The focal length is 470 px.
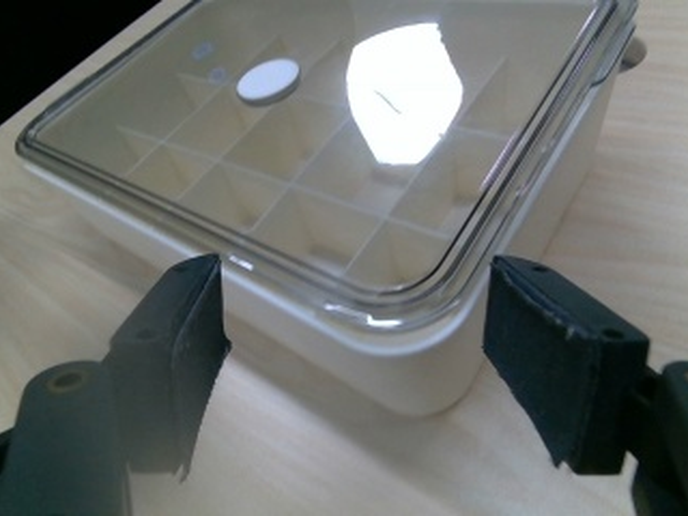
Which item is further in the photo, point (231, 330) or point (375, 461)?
point (231, 330)

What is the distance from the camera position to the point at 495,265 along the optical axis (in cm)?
9.9

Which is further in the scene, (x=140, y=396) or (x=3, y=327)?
(x=3, y=327)

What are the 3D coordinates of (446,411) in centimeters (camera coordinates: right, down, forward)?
(4.2, 6.5, 19.9)

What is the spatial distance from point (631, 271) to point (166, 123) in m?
0.31

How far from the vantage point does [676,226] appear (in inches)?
8.97

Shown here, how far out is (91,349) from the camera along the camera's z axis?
267 millimetres

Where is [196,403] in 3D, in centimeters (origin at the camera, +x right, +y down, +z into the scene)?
(-2.6, 2.5, 8.0)

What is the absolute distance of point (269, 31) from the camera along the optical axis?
34.3cm

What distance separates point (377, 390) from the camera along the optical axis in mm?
184

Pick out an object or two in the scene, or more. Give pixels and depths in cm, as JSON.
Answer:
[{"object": "disc", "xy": [269, 78], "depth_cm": 24.1}]

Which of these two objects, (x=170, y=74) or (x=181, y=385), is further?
(x=170, y=74)

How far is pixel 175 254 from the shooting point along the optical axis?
201mm

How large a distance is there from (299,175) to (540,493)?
6.72 inches

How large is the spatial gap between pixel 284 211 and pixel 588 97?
13.8 centimetres

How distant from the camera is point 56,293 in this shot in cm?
30.6

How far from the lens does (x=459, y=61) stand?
10.81 inches

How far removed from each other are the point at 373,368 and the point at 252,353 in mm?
102
